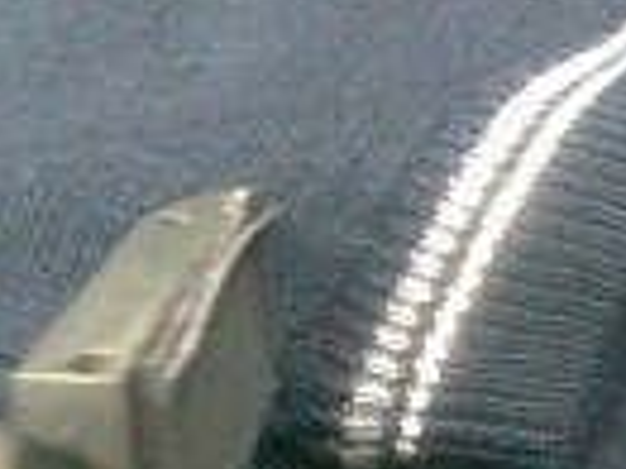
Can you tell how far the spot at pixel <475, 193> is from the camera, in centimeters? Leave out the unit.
10.9
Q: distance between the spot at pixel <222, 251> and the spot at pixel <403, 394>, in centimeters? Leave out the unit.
2.2
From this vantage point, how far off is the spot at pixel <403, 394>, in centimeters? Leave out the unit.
9.8
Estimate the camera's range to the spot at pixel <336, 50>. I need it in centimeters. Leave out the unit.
14.6
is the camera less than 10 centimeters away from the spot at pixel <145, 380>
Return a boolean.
true
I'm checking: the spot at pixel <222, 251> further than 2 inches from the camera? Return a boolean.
true
